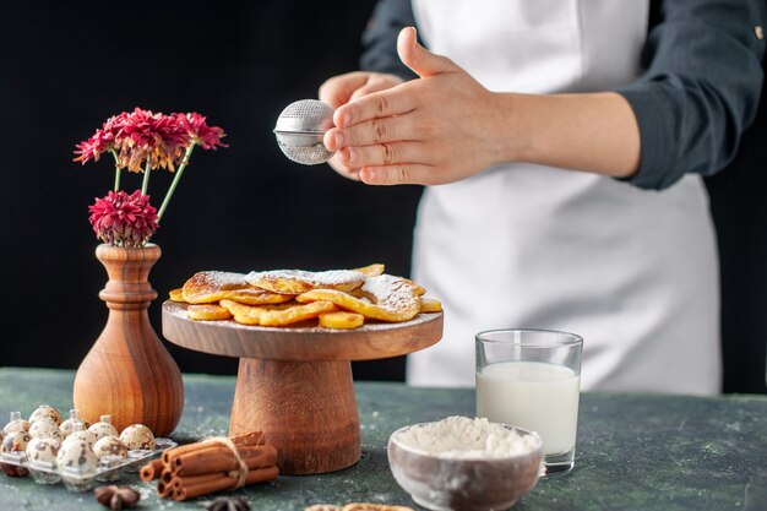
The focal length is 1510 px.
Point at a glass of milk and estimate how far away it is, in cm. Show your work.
Pixel: (532, 386)
Edge pixels: (502, 330), (572, 466)
Span in the image = √((572 - 502)² + (466 - 330)²) = 153 px
True span ≈ 12.6 cm
Depth = focal length × true span / span in the image = 1510 × 12.6 / 153 = 124.4 cm
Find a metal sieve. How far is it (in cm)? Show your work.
Pixel: (304, 131)
Edge pixels: (303, 164), (308, 99)
Span in the image = √((308 - 303)² + (164 - 99)²) = 65 px
True span ≈ 5.6 cm
Depth = focal length × true span / span in the image = 1510 × 5.6 / 65 = 130.1 cm
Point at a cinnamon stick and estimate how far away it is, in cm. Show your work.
Pixel: (223, 460)
Edge pixels: (170, 466), (276, 454)
Span in the image = √((276 - 170)² + (466 - 454)²) = 107 px
True span ≈ 8.2 cm
Depth = focal length × true span / span in the image = 1510 × 8.2 / 107 = 115.7 cm
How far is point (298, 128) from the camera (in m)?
1.28
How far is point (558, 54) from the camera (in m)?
1.70
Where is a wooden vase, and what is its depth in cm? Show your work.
Pixel: (130, 352)
Edge pixels: (125, 249), (132, 423)
Span in the image = √((132 - 125)² + (423 - 249)²) = 174 px
True span ≈ 14.8 cm
Depth = focal length × true span / span in the image = 1510 × 14.8 / 174 = 128.4 cm
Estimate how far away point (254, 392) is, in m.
1.24
